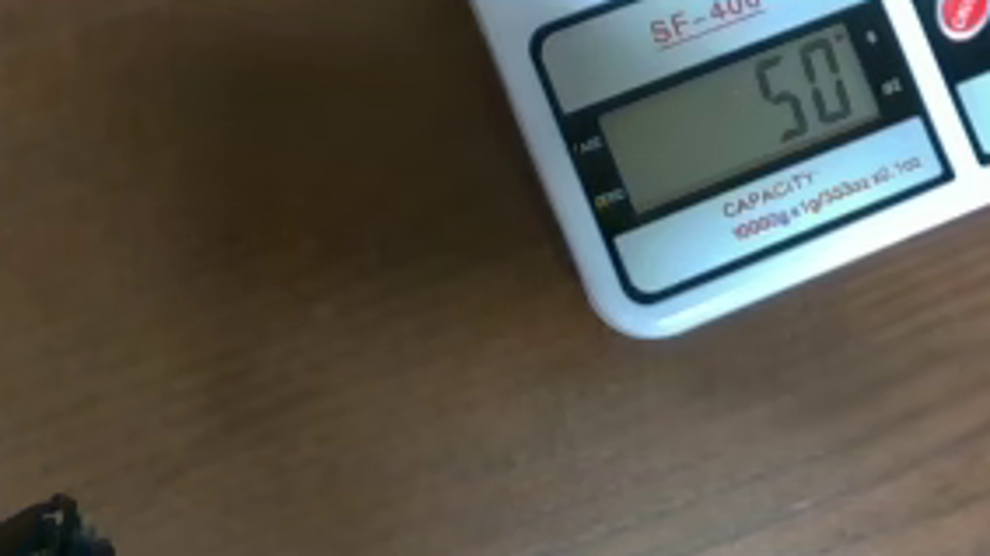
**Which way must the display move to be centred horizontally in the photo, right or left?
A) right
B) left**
B

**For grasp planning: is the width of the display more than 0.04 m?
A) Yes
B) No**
B

